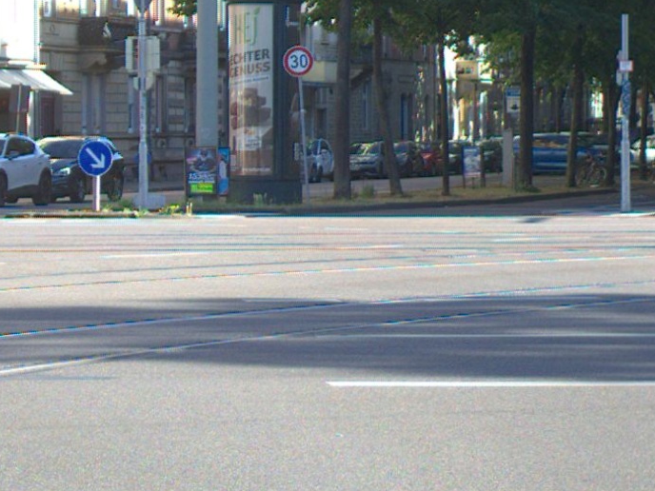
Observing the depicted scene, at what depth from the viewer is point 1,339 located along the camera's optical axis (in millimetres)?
19754

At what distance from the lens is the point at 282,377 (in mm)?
17415

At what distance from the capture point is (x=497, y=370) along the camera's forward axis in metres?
18.0

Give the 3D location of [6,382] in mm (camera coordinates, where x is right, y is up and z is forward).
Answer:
(-1668, -704, 16931)

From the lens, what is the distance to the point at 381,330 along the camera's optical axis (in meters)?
20.7

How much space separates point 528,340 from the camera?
20120 mm

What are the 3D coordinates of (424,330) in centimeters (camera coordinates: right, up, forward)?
(61, -53, 2067)

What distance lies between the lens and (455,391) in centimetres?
1675

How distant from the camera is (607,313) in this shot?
22.6 meters

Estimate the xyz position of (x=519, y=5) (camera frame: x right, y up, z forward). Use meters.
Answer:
(4.68, 5.84, 79.76)

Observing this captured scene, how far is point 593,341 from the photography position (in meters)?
20.2

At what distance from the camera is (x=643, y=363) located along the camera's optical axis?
61.3 feet
